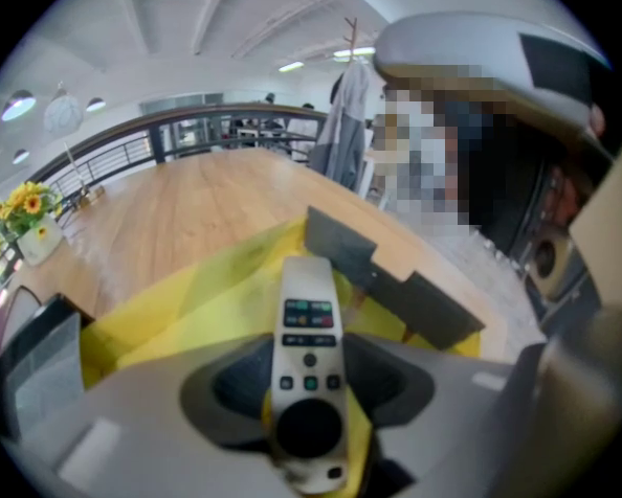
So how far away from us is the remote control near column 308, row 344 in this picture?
Roughly 8.7 centimeters.
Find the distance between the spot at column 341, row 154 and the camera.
Roughly 91.7 centimeters.
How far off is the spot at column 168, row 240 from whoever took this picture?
Roughly 16.4 centimeters.
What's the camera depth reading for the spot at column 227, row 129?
Roughly 309.6 centimeters.
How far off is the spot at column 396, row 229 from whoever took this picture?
Roughly 26.0 centimeters.
